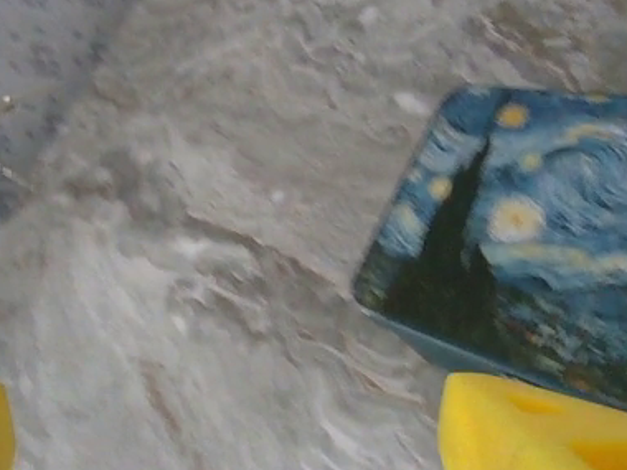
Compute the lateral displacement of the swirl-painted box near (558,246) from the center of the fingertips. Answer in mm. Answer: 133 millimeters right
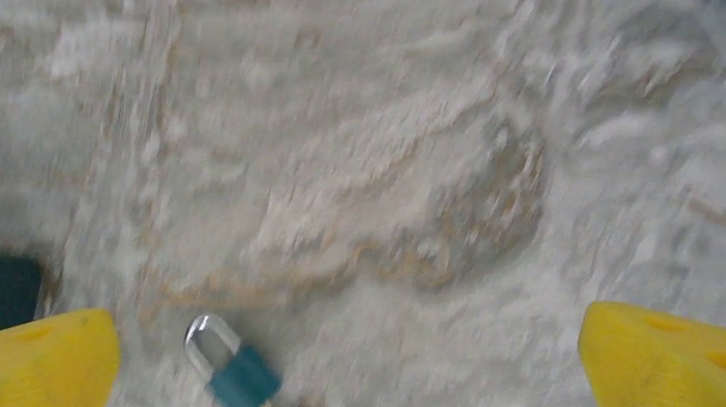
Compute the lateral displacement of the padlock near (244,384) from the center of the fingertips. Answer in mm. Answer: 43 millimeters left
